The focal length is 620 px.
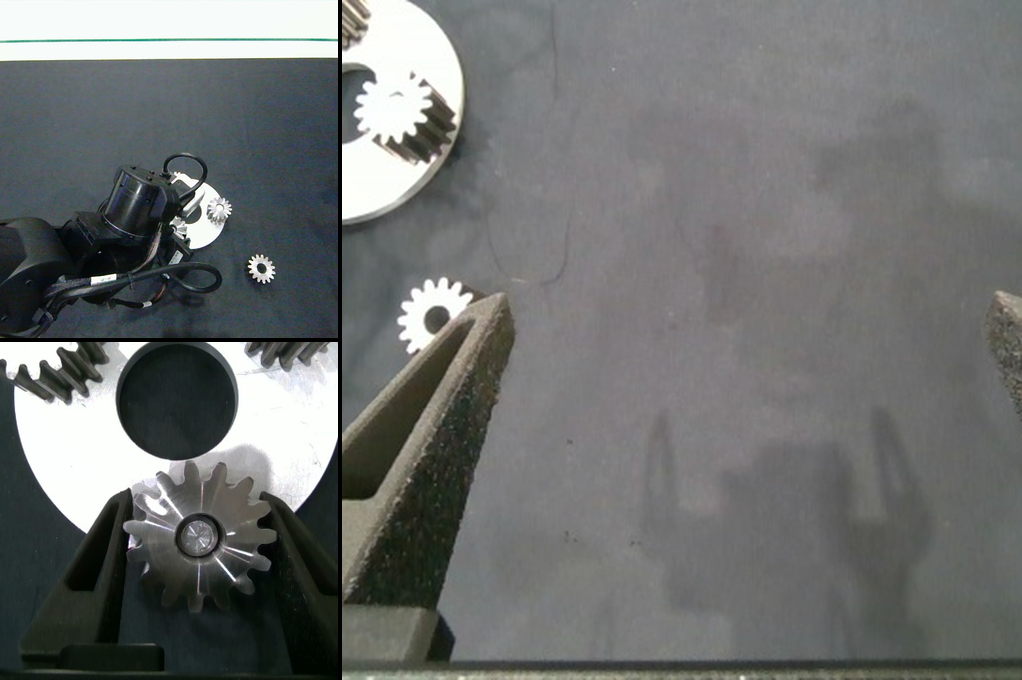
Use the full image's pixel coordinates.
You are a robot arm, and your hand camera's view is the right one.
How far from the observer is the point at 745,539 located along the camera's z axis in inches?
11.30

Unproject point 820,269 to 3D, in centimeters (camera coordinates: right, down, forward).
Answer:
(6.8, -3.5, 30.1)

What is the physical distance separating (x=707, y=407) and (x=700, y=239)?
0.085m

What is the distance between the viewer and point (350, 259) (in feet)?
1.131

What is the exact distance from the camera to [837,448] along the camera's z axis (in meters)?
0.287

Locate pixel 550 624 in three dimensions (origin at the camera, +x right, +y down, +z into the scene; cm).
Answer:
(-6.3, 13.7, 29.5)

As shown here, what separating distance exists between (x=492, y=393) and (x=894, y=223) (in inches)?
9.40

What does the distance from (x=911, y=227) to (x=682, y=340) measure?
0.409 feet

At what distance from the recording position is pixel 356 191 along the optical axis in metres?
0.342

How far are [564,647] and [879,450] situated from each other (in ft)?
0.578

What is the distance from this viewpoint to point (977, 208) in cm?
29.3

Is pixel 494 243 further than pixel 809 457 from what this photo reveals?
Yes

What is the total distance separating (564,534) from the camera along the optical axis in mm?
301

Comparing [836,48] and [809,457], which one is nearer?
[809,457]

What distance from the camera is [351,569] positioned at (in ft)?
0.224

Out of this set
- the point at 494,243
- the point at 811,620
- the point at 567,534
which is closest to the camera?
the point at 811,620

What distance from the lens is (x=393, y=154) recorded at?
12.86 inches

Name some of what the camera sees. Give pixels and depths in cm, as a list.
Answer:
- loose smaller gear [431,312]: 30.5 cm
- plate [365,191]: 34.1 cm
